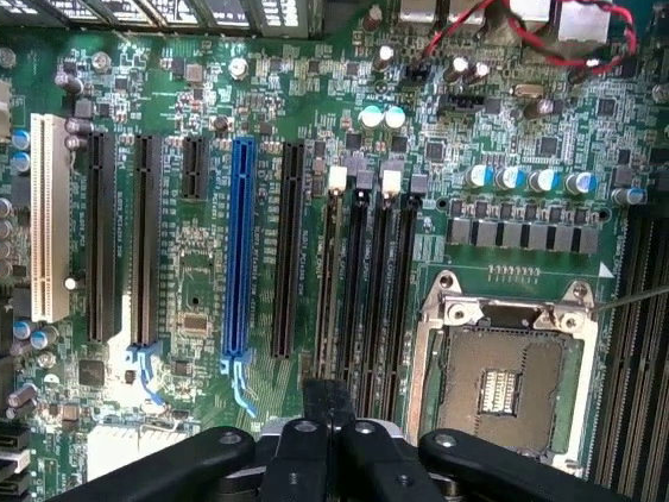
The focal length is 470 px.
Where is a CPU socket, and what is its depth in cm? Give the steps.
Location: (503, 381)
Opposite edges: (410, 363), (591, 378)
Apparent size = √((591 − 410)² + (378 − 363)²) = 182 px
Actual size ≈ 7.9 cm
Depth = focal length × actual size ÷ apparent size = 470 × 7.9 ÷ 182 = 20.4 cm
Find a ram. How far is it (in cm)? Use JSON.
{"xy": [326, 322], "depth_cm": 20.4}
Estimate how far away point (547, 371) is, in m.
0.202
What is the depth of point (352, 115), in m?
0.195
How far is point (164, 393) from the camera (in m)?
0.216
